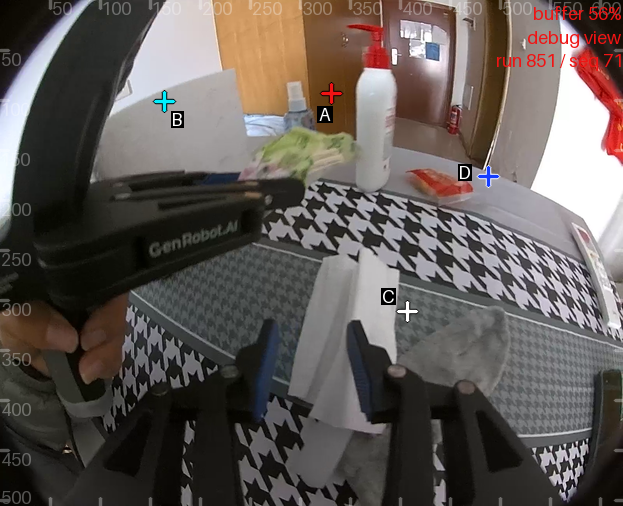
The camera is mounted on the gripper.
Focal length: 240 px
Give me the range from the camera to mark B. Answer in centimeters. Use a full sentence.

The estimated depth of mark B from the camera is 13.0 cm.

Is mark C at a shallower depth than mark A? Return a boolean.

True

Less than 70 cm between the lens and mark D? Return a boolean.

True

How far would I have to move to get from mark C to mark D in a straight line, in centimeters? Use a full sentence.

The vector from mark C to mark D has a length of 31.9 cm.

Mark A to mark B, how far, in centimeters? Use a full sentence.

distance from mark A to mark B is roughly 158.8 cm

